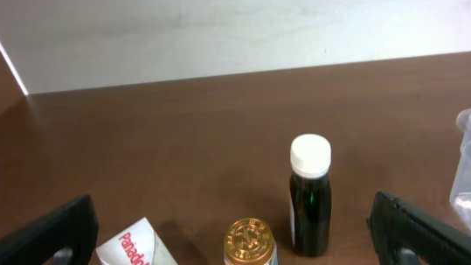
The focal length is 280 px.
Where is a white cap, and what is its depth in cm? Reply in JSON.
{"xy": [309, 158], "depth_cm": 20.7}
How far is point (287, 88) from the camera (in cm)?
54.3
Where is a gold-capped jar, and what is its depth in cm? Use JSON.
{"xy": [249, 243], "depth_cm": 21.6}
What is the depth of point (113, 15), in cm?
57.1
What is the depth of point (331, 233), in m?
0.271
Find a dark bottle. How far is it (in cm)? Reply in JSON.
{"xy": [309, 185], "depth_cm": 21.1}
